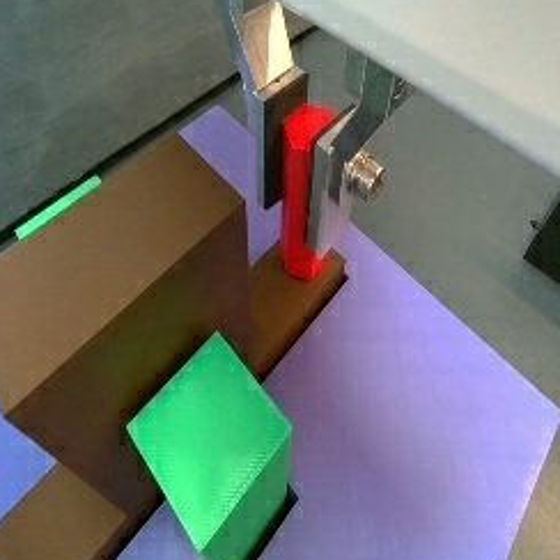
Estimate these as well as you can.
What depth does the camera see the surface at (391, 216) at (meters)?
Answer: 0.274 m.
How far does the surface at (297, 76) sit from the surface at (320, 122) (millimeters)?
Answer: 16 mm.
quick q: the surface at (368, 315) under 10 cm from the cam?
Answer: Nope.
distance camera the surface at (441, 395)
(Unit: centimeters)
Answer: 15.2 cm.
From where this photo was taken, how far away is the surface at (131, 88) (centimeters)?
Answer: 29.6 cm.
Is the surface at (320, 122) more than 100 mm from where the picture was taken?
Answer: Yep.
